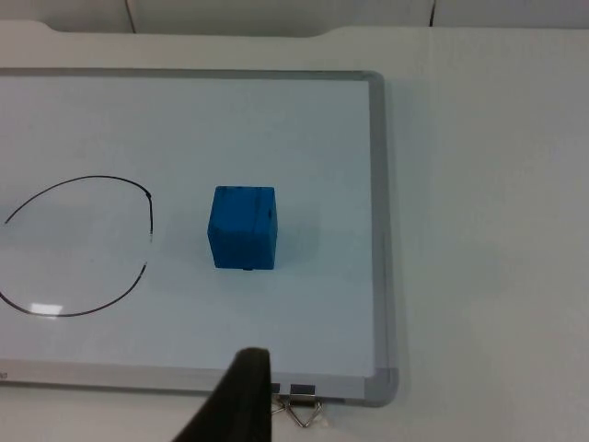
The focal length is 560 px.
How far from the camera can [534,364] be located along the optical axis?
1.344ft

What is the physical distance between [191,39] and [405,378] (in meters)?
0.509

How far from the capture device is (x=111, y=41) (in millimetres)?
715

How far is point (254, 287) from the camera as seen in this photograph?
0.458 meters

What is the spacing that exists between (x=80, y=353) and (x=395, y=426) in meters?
0.238

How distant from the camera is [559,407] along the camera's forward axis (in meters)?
0.389

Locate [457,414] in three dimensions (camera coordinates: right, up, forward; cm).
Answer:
(11.3, -12.2, 38.8)

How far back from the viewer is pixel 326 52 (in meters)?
0.678

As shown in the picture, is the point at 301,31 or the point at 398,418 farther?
the point at 301,31

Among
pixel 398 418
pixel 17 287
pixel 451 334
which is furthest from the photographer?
pixel 17 287

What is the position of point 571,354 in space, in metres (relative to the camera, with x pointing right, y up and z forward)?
(0.203, -0.085, 0.413)

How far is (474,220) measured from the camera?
49.8 cm

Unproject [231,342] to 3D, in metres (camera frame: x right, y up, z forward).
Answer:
(-0.047, -0.080, 0.427)

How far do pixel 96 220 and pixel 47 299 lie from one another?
0.087m

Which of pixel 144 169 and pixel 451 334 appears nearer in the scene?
pixel 451 334

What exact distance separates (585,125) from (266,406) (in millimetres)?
571

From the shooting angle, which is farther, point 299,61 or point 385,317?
point 299,61

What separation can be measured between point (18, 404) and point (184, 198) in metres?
0.219

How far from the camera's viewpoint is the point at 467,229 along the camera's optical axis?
0.493 m

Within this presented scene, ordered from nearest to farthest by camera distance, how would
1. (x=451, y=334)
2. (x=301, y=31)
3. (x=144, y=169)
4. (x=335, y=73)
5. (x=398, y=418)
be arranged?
1. (x=398, y=418)
2. (x=451, y=334)
3. (x=144, y=169)
4. (x=335, y=73)
5. (x=301, y=31)

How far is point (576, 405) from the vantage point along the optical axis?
38.9cm

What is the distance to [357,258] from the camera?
472 mm

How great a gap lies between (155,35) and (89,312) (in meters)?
0.417
